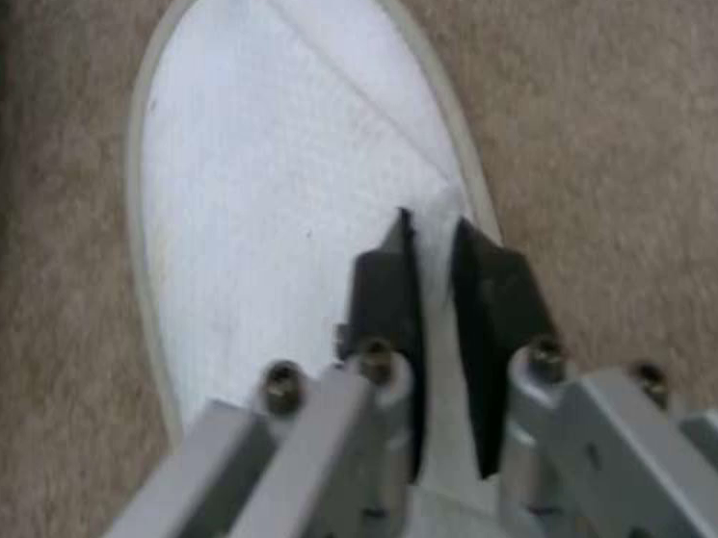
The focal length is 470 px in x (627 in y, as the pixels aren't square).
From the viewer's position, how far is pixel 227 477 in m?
0.07

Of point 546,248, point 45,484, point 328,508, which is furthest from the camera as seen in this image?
point 45,484

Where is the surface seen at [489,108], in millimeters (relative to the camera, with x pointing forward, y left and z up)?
(156, -45, 41)

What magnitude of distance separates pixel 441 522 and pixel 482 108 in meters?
0.10

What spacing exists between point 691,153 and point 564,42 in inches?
1.91

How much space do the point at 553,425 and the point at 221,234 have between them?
0.381 ft

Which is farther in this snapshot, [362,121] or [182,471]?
[362,121]

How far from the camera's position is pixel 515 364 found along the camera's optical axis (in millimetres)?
86

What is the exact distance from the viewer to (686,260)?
0.12 meters

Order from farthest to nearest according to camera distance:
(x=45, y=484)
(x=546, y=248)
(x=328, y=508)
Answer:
(x=45, y=484), (x=546, y=248), (x=328, y=508)

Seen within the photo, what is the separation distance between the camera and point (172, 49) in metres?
0.19

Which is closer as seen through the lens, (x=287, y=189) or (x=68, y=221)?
(x=287, y=189)

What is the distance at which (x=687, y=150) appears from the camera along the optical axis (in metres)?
0.13

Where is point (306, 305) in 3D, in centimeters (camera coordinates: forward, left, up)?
(14.3, 1.5, -0.8)

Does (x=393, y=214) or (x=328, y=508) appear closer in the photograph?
(x=328, y=508)

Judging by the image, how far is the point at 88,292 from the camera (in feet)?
0.60

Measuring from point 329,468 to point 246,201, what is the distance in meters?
0.11

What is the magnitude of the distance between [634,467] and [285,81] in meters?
0.14

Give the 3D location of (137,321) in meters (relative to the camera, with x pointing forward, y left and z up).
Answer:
(0.173, 0.079, -0.014)

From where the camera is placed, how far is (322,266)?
145 mm

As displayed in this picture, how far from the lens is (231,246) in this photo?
6.16 inches

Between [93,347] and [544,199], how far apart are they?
0.16 meters

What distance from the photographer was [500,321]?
0.09m
